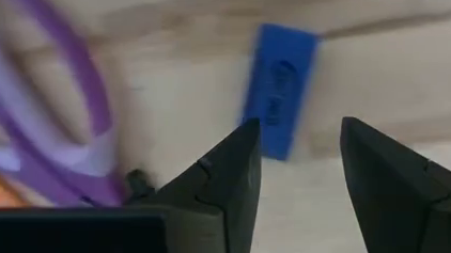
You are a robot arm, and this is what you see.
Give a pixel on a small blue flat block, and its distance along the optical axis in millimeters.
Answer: (281, 90), 124 millimetres
